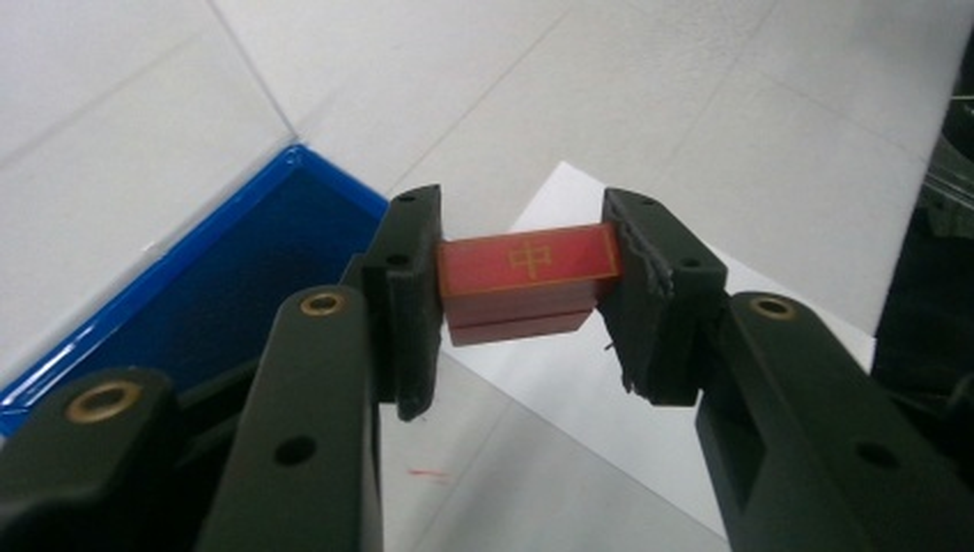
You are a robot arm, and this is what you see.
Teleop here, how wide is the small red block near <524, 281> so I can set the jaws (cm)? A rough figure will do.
4 centimetres
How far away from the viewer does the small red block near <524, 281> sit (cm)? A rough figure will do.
10 centimetres
